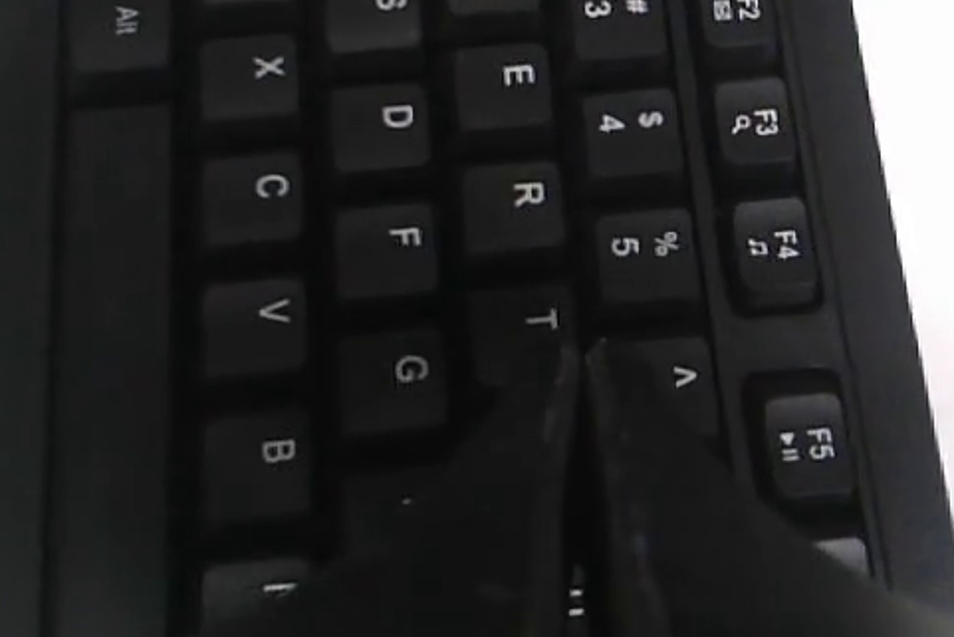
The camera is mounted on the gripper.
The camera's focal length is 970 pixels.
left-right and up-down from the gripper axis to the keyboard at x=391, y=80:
left 28 millimeters and up 36 millimeters
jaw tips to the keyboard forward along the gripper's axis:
48 millimeters
